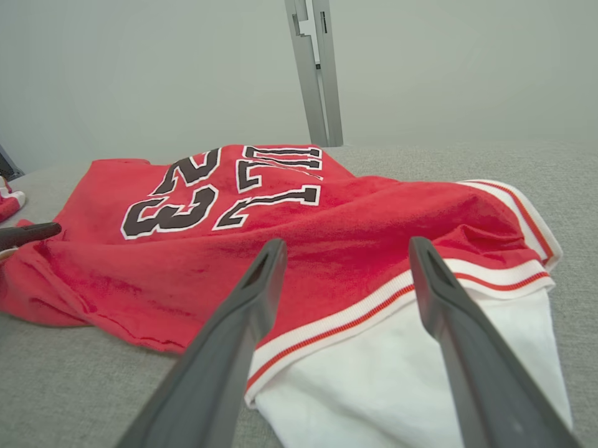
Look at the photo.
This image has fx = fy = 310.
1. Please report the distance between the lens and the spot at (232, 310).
81 millimeters
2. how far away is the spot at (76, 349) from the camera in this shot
202 millimeters
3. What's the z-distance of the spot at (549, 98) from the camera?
527 millimeters
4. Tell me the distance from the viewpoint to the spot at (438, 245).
143 millimeters
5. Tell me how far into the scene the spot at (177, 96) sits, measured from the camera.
739 millimeters
